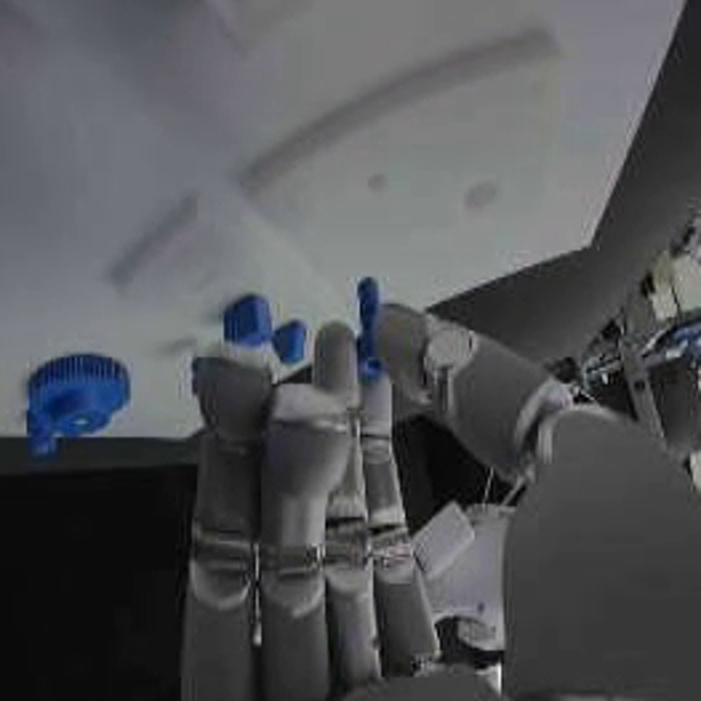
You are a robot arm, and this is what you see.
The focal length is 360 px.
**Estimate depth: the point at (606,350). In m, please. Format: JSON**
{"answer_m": 1.002}

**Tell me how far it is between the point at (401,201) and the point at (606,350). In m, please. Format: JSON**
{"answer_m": 1.187}

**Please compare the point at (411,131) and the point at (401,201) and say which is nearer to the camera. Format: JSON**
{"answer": "point at (411,131)"}

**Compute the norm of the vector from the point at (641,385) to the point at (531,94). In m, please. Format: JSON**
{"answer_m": 1.215}

